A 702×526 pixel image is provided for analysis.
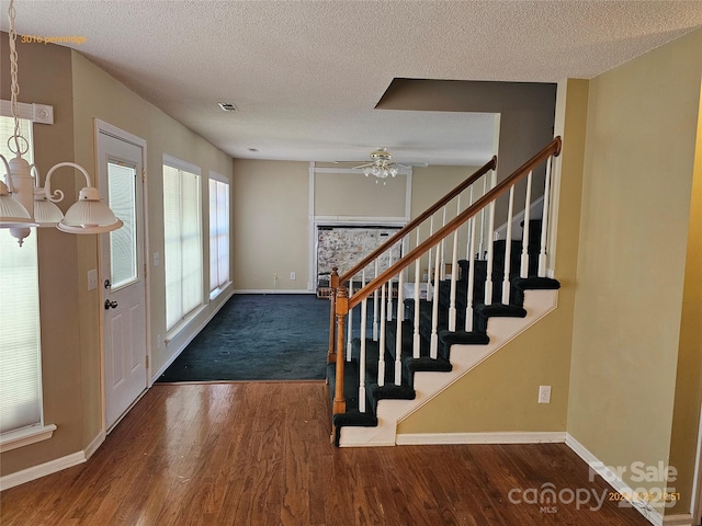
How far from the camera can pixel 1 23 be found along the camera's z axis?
6.92 ft

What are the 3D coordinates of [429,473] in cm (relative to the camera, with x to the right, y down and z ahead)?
(45, 121, 260)

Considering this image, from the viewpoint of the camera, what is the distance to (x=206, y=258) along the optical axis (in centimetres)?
578

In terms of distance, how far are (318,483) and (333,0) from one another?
2.36 metres

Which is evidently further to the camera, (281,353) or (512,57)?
(281,353)

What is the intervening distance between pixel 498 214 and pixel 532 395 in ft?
4.99

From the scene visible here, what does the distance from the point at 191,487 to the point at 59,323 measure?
1.14 meters

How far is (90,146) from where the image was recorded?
263 cm

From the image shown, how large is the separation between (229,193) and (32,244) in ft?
16.9

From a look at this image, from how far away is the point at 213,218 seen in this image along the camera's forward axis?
6.24 m

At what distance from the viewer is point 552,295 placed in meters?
2.87

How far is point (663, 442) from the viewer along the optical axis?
2.19m

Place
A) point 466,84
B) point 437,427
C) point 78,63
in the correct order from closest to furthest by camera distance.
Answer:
point 78,63 → point 437,427 → point 466,84

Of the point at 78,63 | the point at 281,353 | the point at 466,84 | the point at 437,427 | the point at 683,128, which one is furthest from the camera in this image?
the point at 281,353

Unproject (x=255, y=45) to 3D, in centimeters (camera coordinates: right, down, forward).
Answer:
(-49, -111, 231)

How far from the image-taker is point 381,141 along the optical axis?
17.8 feet

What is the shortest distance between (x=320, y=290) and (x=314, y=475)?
498 centimetres

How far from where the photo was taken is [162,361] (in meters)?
4.04

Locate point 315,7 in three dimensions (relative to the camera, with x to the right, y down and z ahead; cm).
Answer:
(-15, -106, 187)

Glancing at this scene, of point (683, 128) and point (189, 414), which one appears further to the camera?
point (189, 414)

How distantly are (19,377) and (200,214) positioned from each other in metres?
3.19

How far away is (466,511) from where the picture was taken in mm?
2285

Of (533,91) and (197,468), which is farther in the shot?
(533,91)
